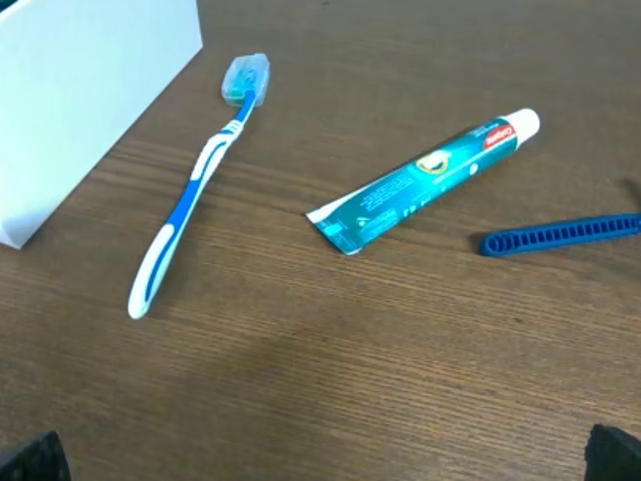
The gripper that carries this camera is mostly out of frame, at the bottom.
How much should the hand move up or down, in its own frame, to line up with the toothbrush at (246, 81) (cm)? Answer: up: 4.7 centimeters
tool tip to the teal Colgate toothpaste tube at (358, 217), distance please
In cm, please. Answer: 17.2 centimeters
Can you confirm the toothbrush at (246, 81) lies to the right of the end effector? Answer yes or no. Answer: no
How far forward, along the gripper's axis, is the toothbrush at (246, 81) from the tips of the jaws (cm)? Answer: 26.1 centimeters
